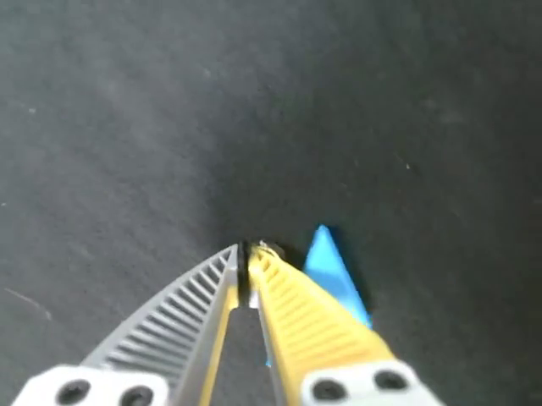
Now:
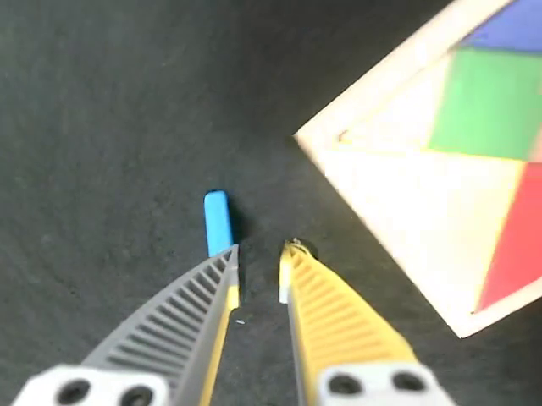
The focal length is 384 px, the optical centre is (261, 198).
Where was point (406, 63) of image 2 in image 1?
out of view
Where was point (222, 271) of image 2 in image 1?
on the gripper
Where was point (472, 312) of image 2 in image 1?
out of view
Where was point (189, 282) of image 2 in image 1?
on the gripper
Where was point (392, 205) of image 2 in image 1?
out of view
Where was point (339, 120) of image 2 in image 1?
out of view
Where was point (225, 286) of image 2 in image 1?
on the gripper
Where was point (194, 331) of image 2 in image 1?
on the gripper
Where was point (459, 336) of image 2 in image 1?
out of view
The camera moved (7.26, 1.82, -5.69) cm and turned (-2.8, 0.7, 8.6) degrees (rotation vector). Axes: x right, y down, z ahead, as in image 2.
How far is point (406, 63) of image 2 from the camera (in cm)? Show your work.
Match in image 1: out of view, so can't triangulate
Depth by eye ≈ 13.4 cm
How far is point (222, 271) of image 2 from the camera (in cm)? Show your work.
Match in image 1: it moves with the camera, so can't triangulate
Depth by eye ≈ 11.7 cm
